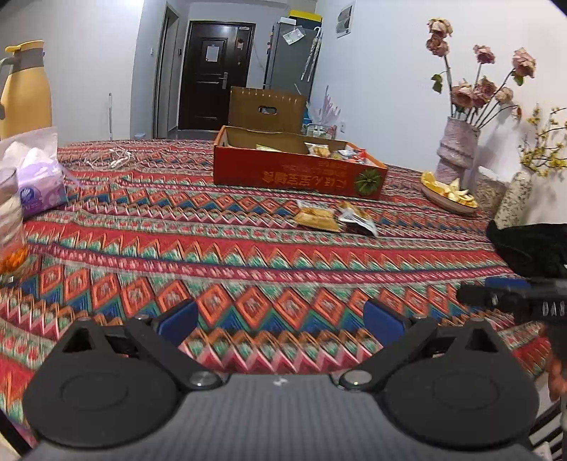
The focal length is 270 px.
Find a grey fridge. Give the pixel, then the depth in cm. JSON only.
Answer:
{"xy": [291, 60], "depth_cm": 259.4}

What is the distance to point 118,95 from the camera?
2078 mm

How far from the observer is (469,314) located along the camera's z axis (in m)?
0.249

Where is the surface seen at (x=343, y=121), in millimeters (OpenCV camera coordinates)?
(489, -913, 1943)

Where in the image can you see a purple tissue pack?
(38,184)

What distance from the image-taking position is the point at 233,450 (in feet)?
0.118

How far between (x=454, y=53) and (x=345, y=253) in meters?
1.090

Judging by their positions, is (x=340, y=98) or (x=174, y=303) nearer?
(x=174, y=303)

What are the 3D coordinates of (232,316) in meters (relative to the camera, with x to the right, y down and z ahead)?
(-0.042, 0.068, 0.214)

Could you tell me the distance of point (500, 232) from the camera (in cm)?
42.2

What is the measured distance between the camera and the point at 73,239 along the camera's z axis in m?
0.250

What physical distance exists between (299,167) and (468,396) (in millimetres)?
436

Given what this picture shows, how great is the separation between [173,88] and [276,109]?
11.678ft

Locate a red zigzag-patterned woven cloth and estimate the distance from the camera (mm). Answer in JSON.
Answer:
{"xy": [247, 255], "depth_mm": 290}

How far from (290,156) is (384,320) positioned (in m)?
0.369

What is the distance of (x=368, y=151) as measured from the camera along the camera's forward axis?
156.7 centimetres

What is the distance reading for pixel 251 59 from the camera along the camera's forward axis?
3.930 meters

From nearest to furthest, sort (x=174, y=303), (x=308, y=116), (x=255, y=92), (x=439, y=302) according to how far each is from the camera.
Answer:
(x=174, y=303), (x=439, y=302), (x=255, y=92), (x=308, y=116)

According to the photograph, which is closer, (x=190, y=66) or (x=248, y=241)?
(x=248, y=241)

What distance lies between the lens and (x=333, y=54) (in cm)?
210.2
